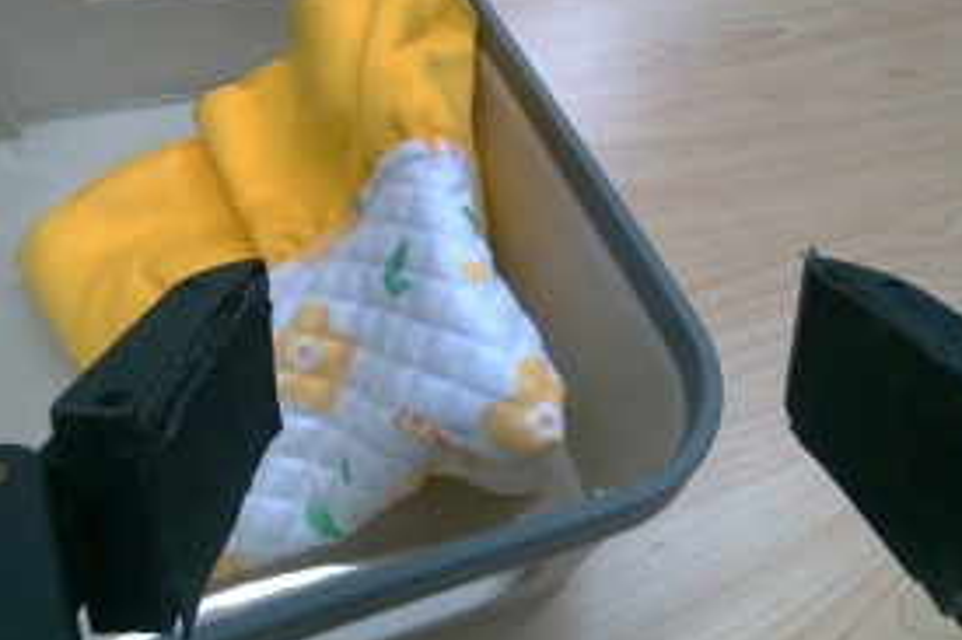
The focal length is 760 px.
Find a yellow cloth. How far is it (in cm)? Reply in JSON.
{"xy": [239, 194], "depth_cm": 24.5}
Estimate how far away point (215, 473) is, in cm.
7.9
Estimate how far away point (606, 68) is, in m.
0.401
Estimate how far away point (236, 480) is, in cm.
8.4
